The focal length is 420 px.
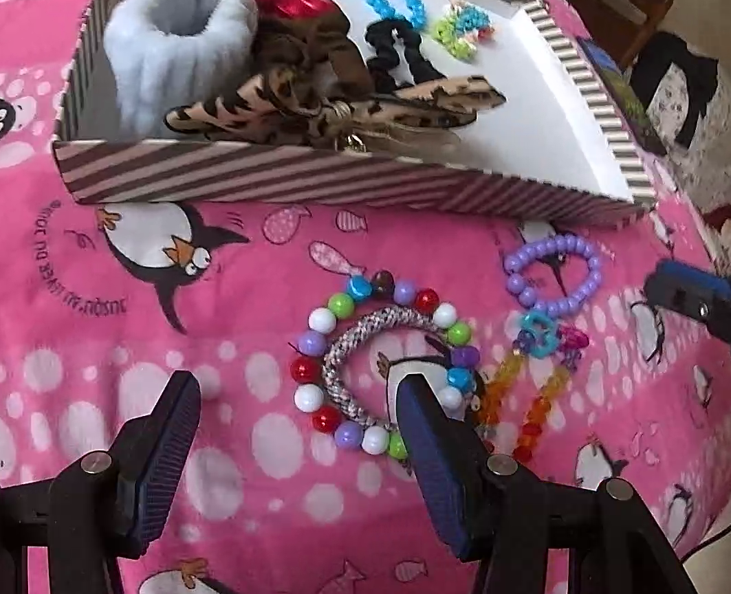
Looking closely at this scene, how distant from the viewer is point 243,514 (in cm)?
12.1

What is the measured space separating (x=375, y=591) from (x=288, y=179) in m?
0.152

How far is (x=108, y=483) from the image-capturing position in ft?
0.214

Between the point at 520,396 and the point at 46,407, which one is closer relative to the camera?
the point at 46,407

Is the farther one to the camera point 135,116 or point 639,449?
point 639,449

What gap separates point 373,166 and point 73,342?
118 millimetres

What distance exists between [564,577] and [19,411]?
244mm

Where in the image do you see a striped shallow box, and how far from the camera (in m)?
(302,180), 0.144 m

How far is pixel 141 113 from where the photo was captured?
0.121 m

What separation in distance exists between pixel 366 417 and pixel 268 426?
0.113ft

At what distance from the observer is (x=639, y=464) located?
0.206 meters

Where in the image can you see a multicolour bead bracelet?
[385,370]

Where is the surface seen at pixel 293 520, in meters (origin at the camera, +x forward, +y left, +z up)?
(0.127, 0.021, -0.075)

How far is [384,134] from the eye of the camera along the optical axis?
17.3 centimetres

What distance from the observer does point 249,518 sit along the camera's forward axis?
0.399ft

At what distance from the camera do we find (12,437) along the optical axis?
0.094 metres

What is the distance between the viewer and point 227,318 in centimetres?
13.9

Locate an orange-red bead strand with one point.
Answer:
[536,410]

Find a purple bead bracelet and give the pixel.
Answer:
[553, 273]

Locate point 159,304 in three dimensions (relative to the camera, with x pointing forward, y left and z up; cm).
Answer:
(13.0, 6.8, -0.3)

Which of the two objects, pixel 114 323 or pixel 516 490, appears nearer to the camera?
pixel 516 490
